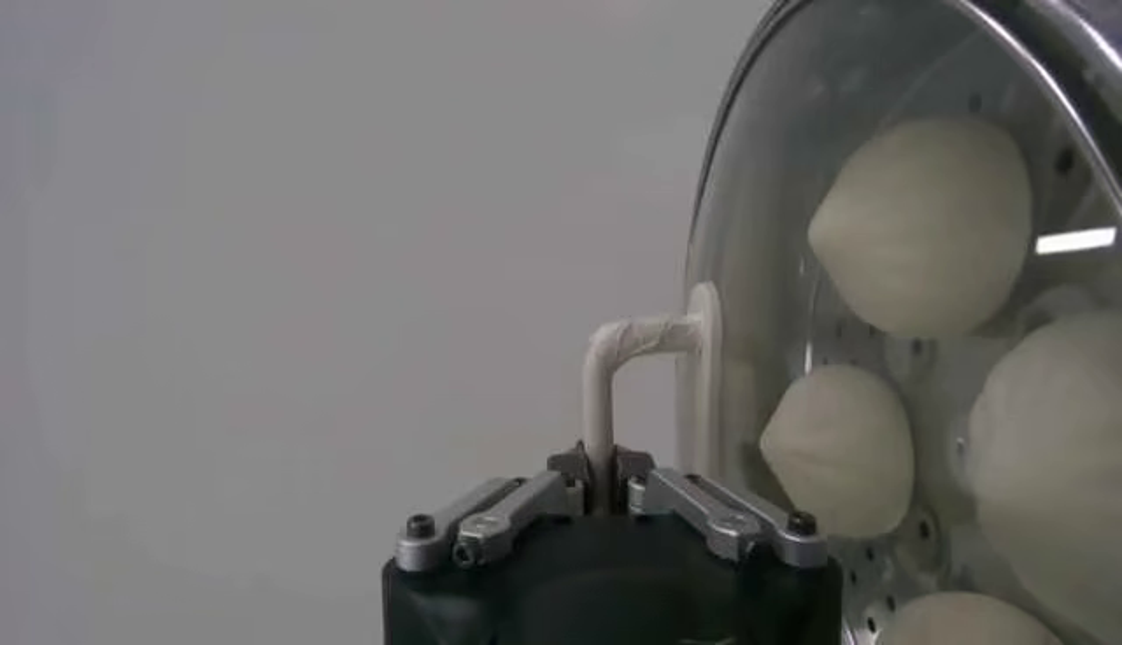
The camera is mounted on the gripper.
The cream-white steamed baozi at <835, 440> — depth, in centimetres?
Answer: 24.4
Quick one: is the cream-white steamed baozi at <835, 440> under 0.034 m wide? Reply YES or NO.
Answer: NO
